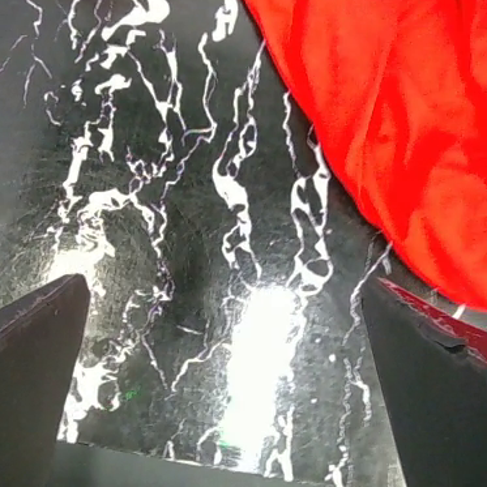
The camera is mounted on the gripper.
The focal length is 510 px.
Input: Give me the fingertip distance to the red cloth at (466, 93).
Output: About 293 mm.
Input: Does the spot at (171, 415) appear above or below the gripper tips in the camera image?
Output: Below.
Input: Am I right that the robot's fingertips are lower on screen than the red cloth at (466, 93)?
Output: Yes.
